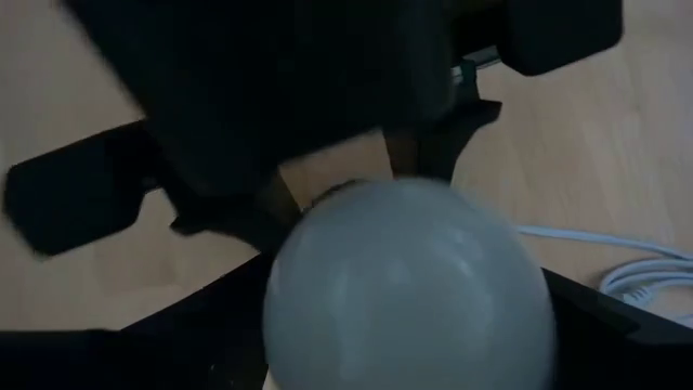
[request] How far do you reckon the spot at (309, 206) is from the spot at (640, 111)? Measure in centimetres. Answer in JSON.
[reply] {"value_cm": 21.8}
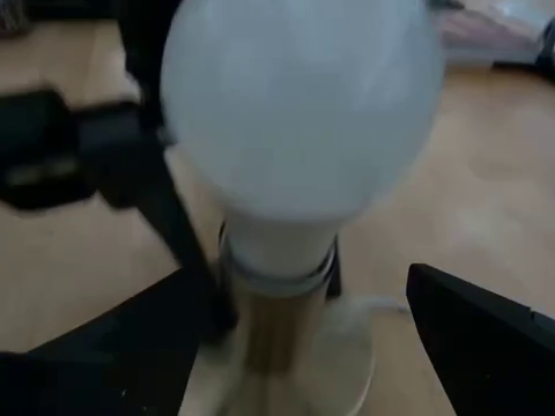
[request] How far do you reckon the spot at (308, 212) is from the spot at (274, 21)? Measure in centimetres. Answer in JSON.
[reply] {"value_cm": 3.6}
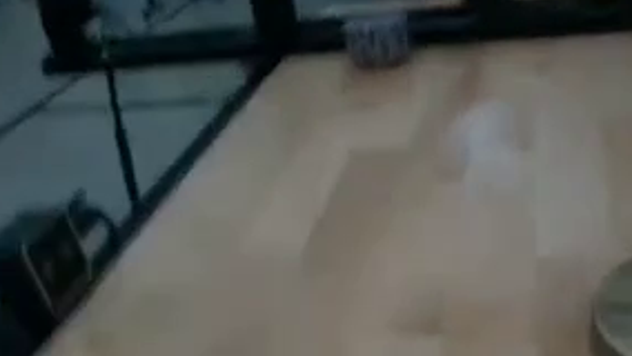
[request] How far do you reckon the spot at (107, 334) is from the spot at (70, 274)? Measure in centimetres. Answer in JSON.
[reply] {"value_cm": 4.2}
